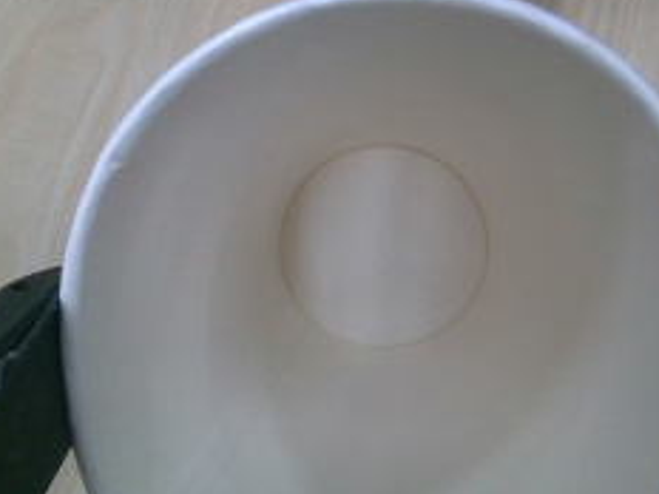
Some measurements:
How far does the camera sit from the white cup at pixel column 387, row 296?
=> It's 145mm away.
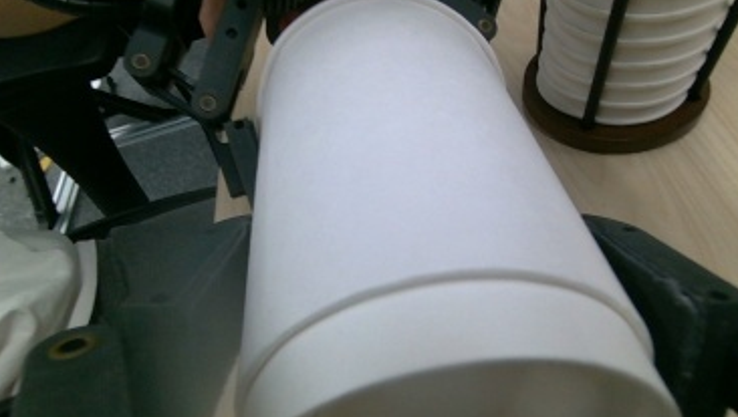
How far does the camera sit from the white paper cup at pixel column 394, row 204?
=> It's 64mm away.
